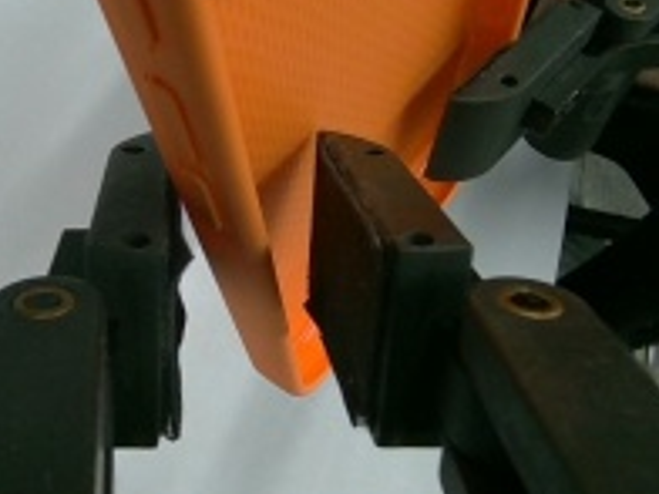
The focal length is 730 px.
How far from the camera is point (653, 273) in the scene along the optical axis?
507 millimetres

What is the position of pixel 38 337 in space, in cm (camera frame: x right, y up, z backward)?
(-2.7, -0.9, -6.5)

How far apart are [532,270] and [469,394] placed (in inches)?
10.14

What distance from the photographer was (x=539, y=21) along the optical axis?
14.6 cm

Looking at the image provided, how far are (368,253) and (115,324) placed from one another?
2.9cm

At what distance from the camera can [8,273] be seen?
0.594 ft

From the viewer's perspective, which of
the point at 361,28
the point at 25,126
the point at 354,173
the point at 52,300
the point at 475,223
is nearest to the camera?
the point at 52,300

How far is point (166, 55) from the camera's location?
0.209ft

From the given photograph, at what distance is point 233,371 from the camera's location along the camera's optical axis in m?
0.21

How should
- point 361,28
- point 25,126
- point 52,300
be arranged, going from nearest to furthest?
point 52,300
point 361,28
point 25,126

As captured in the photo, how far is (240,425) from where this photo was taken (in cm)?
21.1

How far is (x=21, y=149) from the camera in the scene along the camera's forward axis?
7.67 inches

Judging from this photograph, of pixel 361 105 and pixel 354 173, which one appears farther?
pixel 361 105

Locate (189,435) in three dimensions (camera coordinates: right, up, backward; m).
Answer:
(-0.039, -0.051, -0.200)

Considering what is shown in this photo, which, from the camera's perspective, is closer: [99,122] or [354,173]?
[354,173]

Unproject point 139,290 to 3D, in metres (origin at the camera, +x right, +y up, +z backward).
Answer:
(-0.021, -0.005, -0.077)

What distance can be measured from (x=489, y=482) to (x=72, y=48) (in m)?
0.19

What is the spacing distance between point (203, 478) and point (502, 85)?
0.419ft

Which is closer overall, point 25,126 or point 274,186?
point 274,186

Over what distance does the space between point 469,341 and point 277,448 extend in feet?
0.49

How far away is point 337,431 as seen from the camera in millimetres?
232

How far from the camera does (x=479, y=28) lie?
145mm
